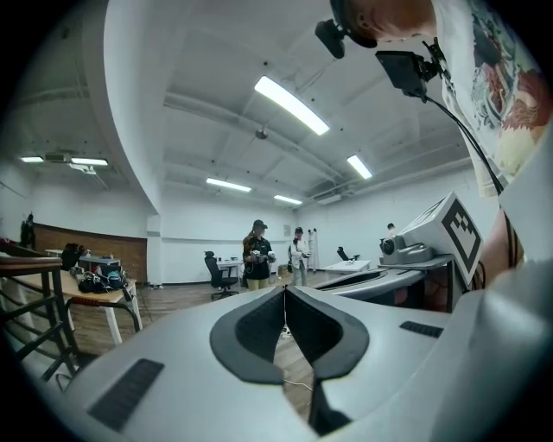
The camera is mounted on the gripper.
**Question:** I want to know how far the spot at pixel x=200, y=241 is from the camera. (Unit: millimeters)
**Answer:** The spot at pixel x=200, y=241 sits about 4159 millimeters away.

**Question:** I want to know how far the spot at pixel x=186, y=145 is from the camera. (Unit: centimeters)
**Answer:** Looks like 260.0 centimeters.

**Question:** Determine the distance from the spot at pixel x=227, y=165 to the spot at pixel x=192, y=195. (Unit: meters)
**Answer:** Best guess: 1.800 meters.

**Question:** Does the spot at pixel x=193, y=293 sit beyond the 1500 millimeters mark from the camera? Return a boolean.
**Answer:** true

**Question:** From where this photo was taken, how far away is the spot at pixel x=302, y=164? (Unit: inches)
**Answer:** The camera is 149.7 inches from the spot at pixel x=302, y=164.

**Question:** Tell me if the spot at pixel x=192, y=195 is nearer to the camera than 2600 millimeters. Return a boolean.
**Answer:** false

